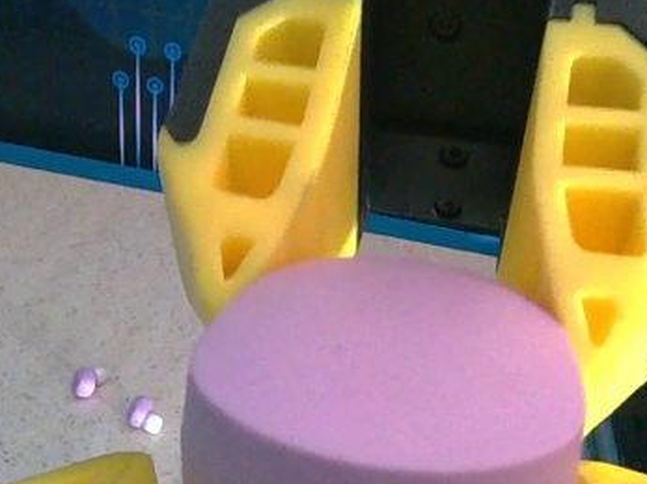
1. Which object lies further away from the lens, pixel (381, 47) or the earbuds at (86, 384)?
the earbuds at (86, 384)
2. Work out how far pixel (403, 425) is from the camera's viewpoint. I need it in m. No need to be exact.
0.06 metres
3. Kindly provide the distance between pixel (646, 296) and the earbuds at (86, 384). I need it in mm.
451 millimetres
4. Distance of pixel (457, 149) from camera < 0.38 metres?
yes
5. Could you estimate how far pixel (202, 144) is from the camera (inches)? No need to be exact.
4 inches
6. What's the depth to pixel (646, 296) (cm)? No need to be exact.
9 centimetres
